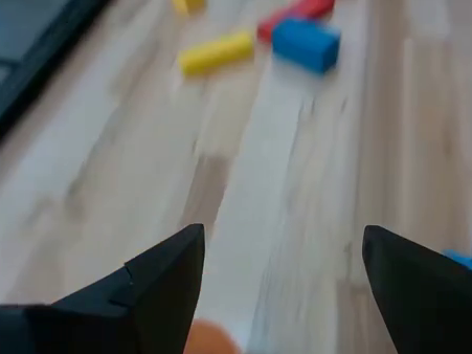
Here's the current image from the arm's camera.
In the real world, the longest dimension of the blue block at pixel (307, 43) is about 6.6 centimeters.
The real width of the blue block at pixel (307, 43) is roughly 3.8 centimeters.
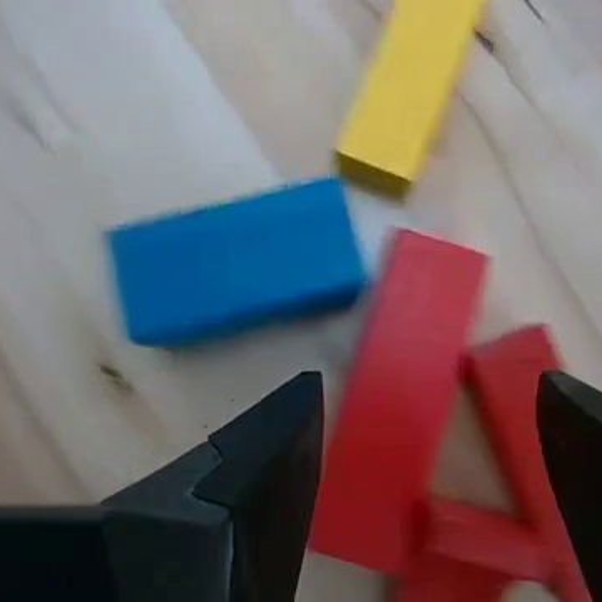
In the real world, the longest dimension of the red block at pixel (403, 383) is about 8.8 centimeters.
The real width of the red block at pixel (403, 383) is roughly 2.9 centimeters.
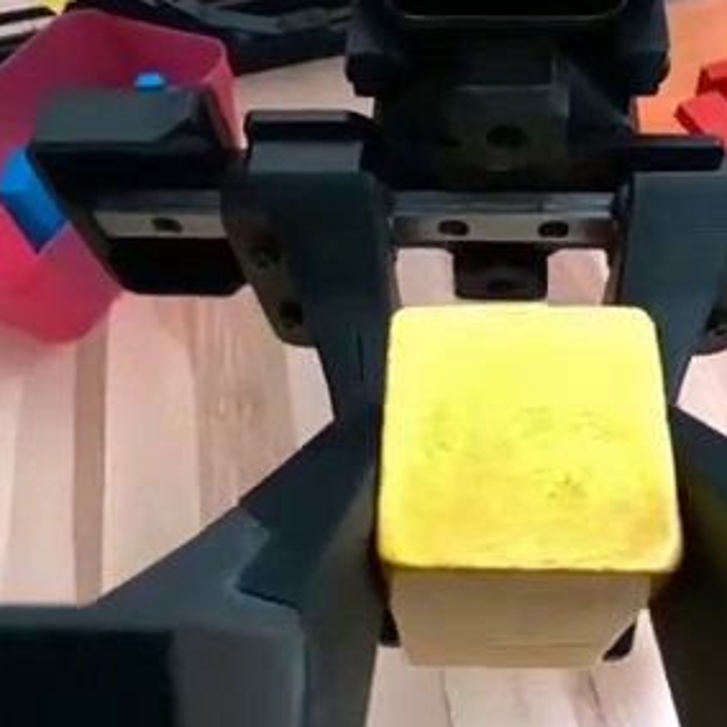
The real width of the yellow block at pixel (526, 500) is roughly 3.0 centimeters.
